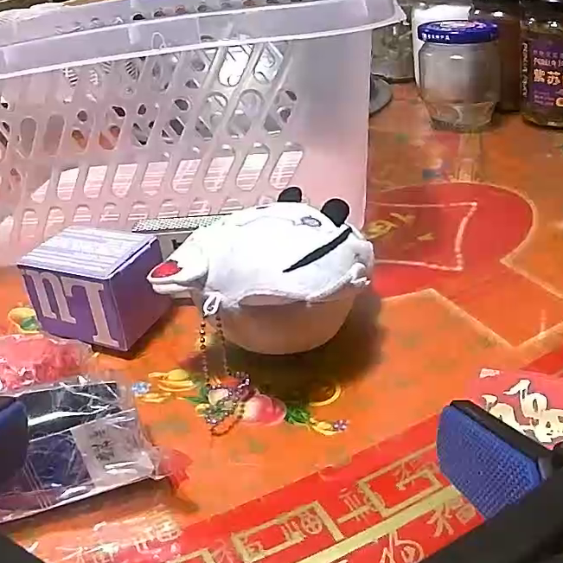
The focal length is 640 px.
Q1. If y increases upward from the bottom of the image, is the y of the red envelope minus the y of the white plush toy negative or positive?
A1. negative

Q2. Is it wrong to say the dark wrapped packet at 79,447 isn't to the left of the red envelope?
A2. yes

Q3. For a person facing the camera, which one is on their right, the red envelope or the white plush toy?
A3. the white plush toy

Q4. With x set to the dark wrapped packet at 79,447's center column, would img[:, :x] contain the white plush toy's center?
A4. no

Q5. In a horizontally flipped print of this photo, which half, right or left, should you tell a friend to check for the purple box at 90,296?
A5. right

